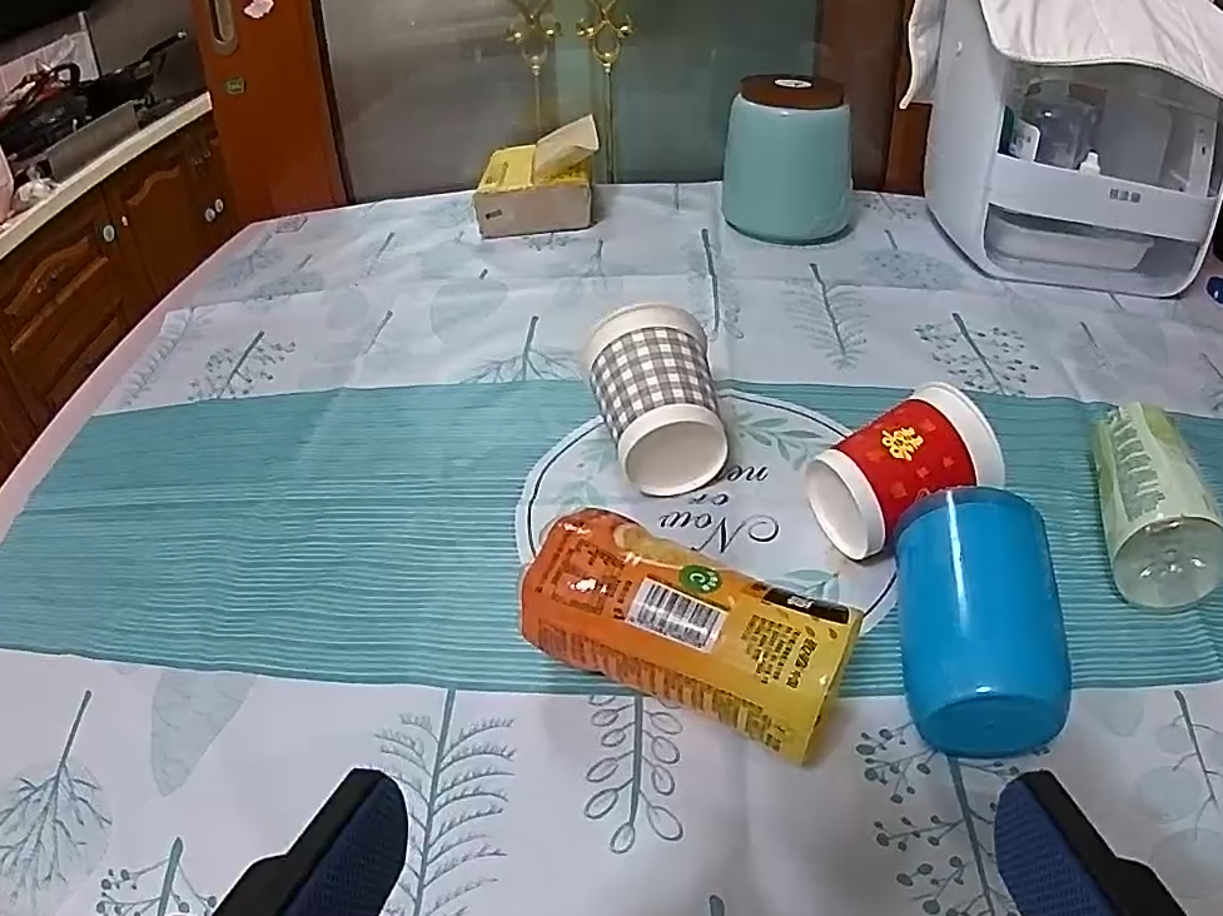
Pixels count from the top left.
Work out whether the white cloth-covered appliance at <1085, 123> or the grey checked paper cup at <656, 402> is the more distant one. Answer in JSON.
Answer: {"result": "white cloth-covered appliance"}
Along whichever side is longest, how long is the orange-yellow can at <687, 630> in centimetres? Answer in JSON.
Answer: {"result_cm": 12.2}
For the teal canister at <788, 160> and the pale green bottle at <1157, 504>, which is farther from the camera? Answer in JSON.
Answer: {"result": "teal canister"}
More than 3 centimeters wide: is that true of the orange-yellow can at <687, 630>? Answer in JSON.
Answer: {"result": true}
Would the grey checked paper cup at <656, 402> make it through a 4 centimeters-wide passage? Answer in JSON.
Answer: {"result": false}
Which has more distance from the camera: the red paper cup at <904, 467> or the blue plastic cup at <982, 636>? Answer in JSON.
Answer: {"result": "red paper cup"}
